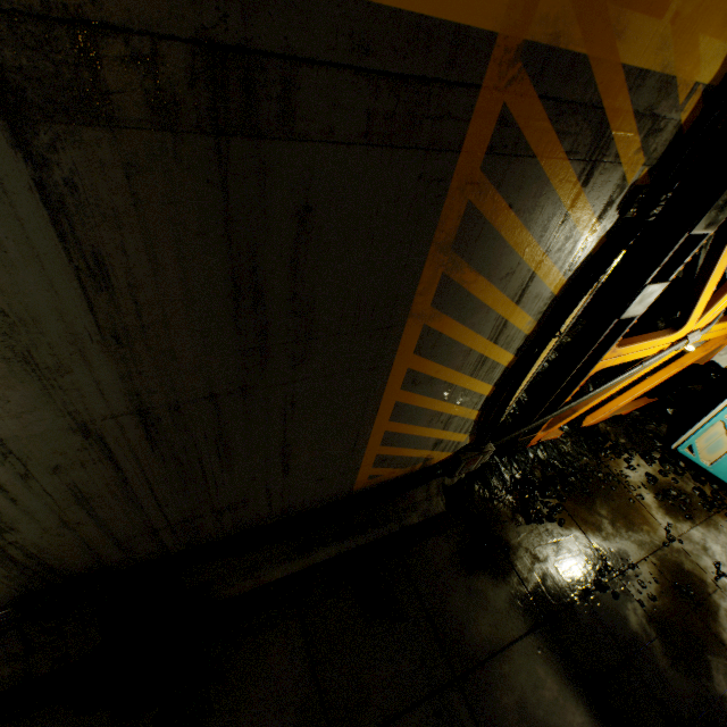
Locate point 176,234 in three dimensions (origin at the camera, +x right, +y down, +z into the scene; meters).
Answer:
(-0.86, -0.59, 1.67)

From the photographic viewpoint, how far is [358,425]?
140 inches

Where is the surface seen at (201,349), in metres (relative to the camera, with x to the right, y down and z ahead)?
(-0.97, -0.09, 2.18)

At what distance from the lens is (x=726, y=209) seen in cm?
343

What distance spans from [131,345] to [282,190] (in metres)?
1.17

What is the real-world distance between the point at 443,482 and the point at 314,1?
18.7ft

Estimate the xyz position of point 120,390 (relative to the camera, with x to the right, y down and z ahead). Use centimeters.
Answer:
(-144, 16, 215)

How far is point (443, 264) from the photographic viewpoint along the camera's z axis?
98.0 inches

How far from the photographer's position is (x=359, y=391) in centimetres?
316

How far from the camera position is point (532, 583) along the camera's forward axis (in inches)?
203

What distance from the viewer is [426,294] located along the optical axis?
104 inches

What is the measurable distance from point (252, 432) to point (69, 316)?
60.4 inches

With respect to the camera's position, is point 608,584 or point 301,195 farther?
point 608,584

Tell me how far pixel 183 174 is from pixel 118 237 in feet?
1.33

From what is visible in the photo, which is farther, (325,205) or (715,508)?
(715,508)

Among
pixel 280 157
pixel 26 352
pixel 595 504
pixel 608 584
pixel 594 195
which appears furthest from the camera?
pixel 595 504

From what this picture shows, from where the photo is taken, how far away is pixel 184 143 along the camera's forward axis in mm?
1448

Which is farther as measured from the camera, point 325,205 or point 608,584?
point 608,584

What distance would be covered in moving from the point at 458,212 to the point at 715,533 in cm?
779

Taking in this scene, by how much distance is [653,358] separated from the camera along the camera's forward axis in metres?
5.69

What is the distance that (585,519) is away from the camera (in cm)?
602

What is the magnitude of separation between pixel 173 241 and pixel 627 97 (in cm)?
267

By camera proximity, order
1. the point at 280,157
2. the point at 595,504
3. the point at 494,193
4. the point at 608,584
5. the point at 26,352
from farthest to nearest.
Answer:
the point at 595,504, the point at 608,584, the point at 494,193, the point at 26,352, the point at 280,157
